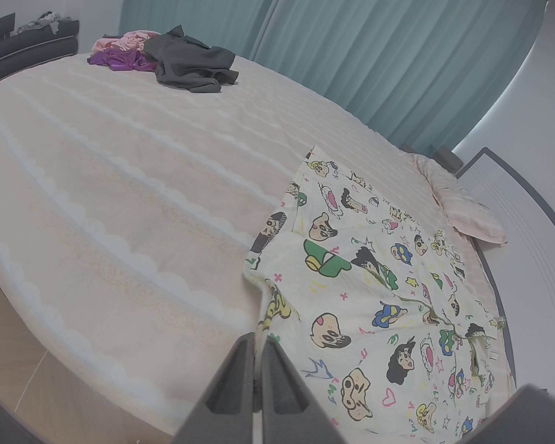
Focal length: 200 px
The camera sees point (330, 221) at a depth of 0.250 metres.
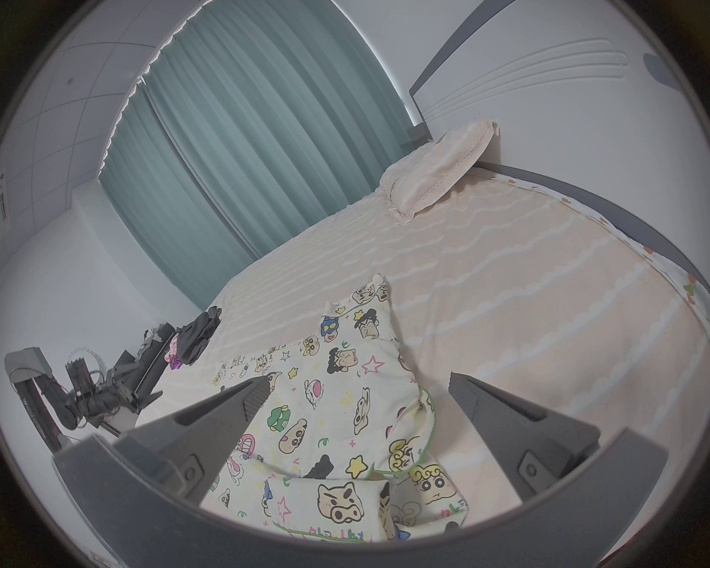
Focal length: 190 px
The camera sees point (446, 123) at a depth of 0.632 metres.
